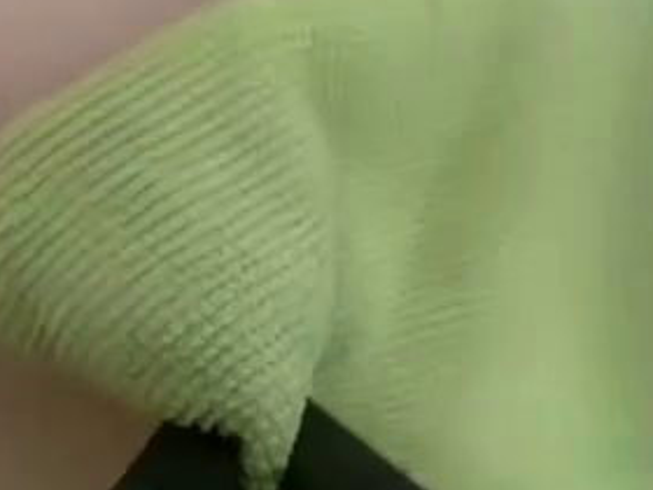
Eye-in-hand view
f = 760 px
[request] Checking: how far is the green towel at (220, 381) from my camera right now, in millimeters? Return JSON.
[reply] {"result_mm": 91}
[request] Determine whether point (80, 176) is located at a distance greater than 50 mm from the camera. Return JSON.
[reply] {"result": true}
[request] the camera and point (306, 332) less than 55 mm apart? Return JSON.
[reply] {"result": false}
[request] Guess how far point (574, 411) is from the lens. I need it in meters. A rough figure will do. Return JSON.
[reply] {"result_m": 0.16}
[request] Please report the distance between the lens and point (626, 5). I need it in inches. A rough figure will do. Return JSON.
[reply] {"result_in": 6}
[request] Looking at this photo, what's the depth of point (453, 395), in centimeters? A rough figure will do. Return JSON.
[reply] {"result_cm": 14}
